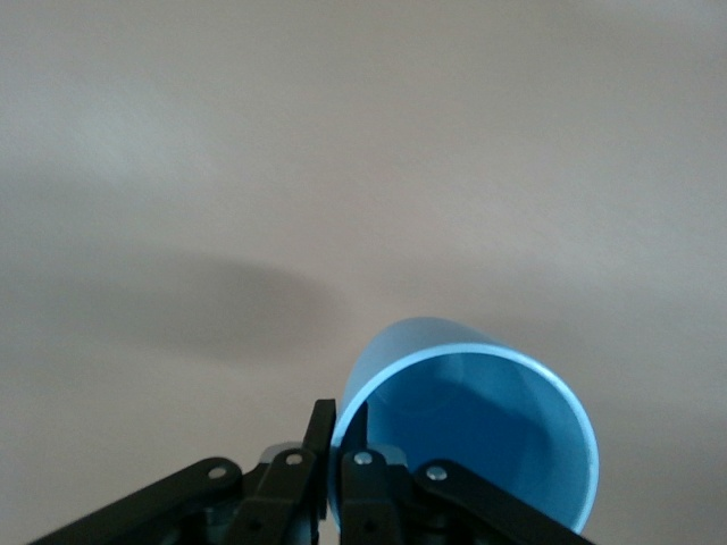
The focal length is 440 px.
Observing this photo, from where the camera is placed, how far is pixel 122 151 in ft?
1.001

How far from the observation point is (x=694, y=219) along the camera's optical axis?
0.346 meters

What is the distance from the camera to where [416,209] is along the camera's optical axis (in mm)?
327

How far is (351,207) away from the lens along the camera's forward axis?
0.323 meters

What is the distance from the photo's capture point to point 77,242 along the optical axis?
31.1 centimetres

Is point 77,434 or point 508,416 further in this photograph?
point 77,434

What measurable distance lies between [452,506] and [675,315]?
1.129 ft

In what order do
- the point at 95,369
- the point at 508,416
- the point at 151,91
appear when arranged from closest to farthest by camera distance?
the point at 508,416 < the point at 151,91 < the point at 95,369

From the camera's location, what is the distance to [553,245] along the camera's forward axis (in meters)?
0.339

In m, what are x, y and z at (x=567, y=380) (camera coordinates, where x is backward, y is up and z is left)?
(-0.355, -0.084, -0.162)

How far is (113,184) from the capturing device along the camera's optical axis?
0.308 meters

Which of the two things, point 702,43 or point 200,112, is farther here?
point 702,43

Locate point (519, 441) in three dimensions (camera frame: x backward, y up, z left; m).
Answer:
(-0.173, -0.065, -0.060)

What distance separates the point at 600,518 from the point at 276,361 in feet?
1.008

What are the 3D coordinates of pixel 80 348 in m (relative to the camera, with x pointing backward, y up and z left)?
(-0.321, -0.052, 0.211)

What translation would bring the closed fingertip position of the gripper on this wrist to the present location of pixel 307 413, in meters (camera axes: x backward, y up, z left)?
(-0.177, -0.044, 0.036)

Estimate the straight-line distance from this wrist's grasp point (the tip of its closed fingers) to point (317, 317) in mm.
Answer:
173

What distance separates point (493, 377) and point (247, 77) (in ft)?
0.837

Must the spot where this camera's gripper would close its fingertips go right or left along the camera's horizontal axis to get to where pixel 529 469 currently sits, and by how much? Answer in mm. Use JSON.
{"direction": "right", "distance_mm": 70}

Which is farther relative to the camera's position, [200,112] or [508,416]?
[200,112]

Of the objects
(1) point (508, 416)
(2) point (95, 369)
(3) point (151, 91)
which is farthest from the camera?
(2) point (95, 369)

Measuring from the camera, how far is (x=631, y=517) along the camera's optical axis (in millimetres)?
376

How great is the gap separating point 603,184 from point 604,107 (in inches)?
2.25

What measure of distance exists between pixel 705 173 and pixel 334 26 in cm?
30.5

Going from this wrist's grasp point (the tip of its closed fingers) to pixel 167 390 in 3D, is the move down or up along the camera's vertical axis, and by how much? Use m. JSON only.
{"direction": "down", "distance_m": 0.023}

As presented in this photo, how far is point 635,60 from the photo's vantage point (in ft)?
1.067

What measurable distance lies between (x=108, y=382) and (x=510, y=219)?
326 millimetres
